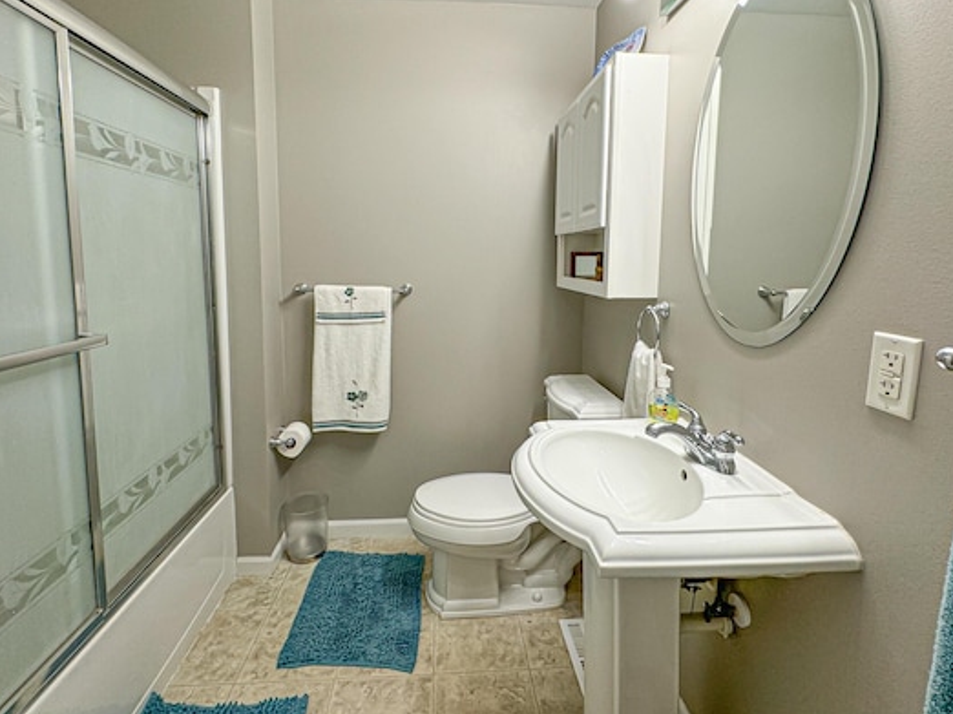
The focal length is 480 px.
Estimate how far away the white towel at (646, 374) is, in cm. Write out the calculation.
Opposite edges: (646, 342), (628, 417)
True size ≈ 21.9 cm
Size in pixels = √((646 - 628)² + (417 - 342)²) = 77 px
Depth = focal length × true size / size in pixels = 480 × 21.9 / 77 = 136.5 cm
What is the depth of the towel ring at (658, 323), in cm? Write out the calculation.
Opposite edges: (664, 301), (650, 346)
True size ≈ 14.0 cm
Size in pixels = √((664 - 650)² + (346 - 301)²) = 47 px
Depth = focal length × true size / size in pixels = 480 × 14.0 / 47 = 143.0 cm
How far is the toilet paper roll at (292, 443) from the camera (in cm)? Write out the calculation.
Opposite edges: (305, 423), (278, 455)
True size ≈ 17.1 cm
Size in pixels = √((305 - 278)² + (455 - 423)²) = 42 px
Depth = focal length × true size / size in pixels = 480 × 17.1 / 42 = 195.4 cm
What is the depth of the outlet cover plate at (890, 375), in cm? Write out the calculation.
Opposite edges: (900, 334), (888, 414)
True size ≈ 11.8 cm
Size in pixels = √((900 - 888)² + (414 - 334)²) = 81 px
Depth = focal length × true size / size in pixels = 480 × 11.8 / 81 = 69.9 cm
